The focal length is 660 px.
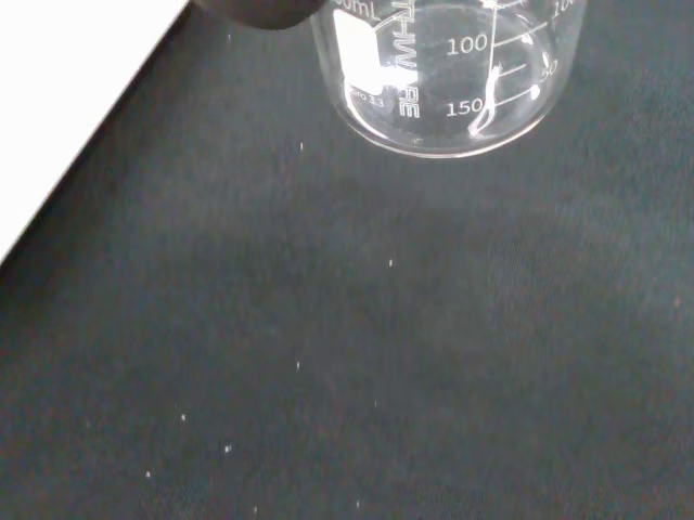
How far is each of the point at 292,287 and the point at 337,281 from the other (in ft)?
0.045

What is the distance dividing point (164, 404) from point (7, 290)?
0.067m

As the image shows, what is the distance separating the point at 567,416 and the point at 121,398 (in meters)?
0.117

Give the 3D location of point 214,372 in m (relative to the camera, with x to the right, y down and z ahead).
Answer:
(-0.037, 0.031, 0.182)

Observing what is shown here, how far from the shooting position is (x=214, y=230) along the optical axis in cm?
21.0

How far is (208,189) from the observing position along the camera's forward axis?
0.721 ft

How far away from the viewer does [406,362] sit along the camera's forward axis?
0.178 m

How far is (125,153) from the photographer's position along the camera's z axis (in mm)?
233

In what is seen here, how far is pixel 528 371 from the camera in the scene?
0.174 metres

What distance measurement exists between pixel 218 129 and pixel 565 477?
0.158 meters

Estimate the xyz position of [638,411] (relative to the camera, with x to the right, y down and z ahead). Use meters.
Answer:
(0.071, 0.037, 0.166)

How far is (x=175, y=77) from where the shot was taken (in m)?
0.253

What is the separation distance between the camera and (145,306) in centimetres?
19.6

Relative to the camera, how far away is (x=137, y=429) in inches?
6.90

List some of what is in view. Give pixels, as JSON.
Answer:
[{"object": "beaker", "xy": [445, 76]}]
